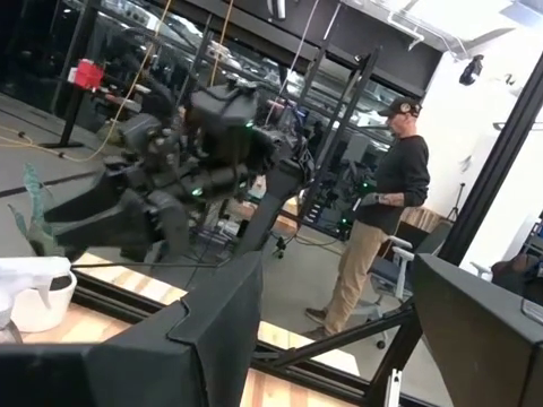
How far does the hand need to go straight ahead to be even with the bottle @ (3, 276)? Measure in cm. A rough figure will do.
18
Should the TCP slide left or right to align with the bottle @ (3, 276)?
left
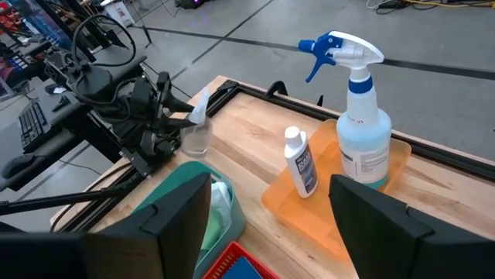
How far does the hand need to go straight ahead to be even with the red basket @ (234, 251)? Measure in cm. A rough figure will do.
27
Should the TCP slide left or right to align with the bottle @ (298, 155)?
right
